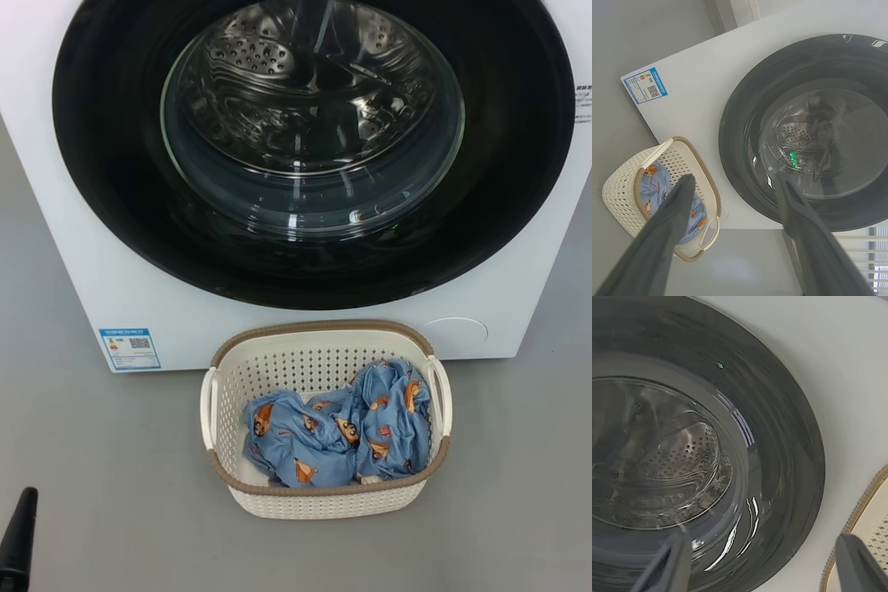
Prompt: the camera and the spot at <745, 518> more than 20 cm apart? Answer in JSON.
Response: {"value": true}

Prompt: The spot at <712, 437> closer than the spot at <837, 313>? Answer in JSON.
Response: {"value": false}

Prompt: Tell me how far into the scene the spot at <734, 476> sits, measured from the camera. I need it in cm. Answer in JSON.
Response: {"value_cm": 50.5}

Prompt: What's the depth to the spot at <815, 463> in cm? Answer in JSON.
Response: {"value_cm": 44.3}

